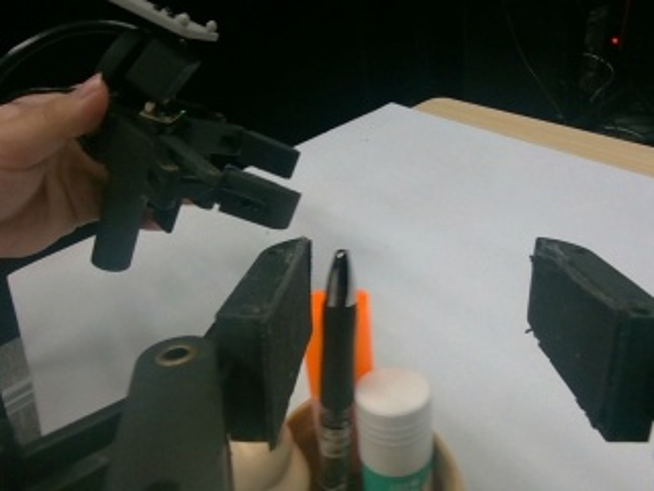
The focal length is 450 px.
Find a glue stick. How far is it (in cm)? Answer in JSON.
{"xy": [393, 420], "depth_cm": 13.8}
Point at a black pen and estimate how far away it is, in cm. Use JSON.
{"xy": [336, 348], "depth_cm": 13.6}
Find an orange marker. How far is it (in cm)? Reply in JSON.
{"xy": [360, 338], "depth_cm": 15.1}
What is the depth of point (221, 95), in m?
1.192
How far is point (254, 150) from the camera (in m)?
0.322
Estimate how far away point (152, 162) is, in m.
0.220
